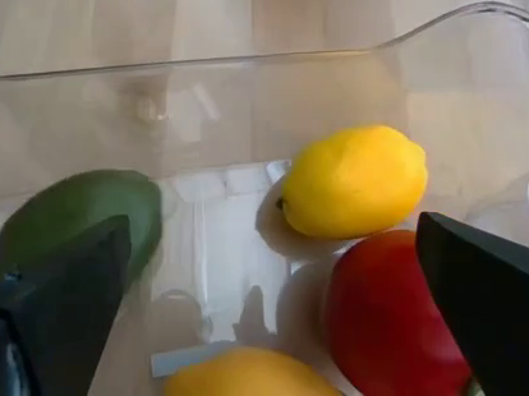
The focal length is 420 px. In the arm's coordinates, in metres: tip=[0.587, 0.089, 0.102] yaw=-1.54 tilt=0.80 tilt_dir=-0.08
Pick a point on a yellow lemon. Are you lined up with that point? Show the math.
Yellow lemon: pixel (353, 190)
Going straight down, the gripper lands at: (227, 292)
Offset right in the picture: about 0.046 m
Offset up in the picture: about 0.035 m
Picture right, in the arm's axes = (cos(yaw), sin(yaw)) = (cos(-1.54), sin(-1.54)) = (0.031, -1.000)
Picture up, in the arm's axes = (-sin(yaw), cos(yaw)) = (1.000, 0.031)
Move = offset right * picture right + offset up * picture up = 0.046 * (0.031, -1.000) + 0.035 * (1.000, 0.031) = (0.036, -0.045) m
Goal = tip + move = (0.587, 0.089) + (0.036, -0.045) = (0.623, 0.044) m
Distance to move = sqrt(0.036^2 + (-0.045)^2) = 0.058 m
Lined up (within 0.02 m)? 0.058 >= 0.02, so no
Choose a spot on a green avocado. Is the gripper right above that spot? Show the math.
Green avocado: pixel (104, 193)
Going straight down, the gripper lands at: (227, 292)
Offset right in the picture: about -0.051 m
Offset up in the picture: about 0.026 m
Picture right, in the arm's axes = (cos(yaw), sin(yaw)) = (cos(-1.54), sin(-1.54)) = (0.031, -1.000)
Picture up, in the arm's axes = (-sin(yaw), cos(yaw)) = (1.000, 0.031)
Move = offset right * picture right + offset up * picture up = -0.051 * (0.031, -1.000) + 0.026 * (1.000, 0.031) = (0.024, 0.052) m
Goal = tip + move = (0.587, 0.089) + (0.024, 0.052) = (0.611, 0.141) m
Distance to move = sqrt(0.024^2 + 0.052^2) = 0.057 m
Lined up (within 0.02 m)? 0.057 >= 0.02, so no
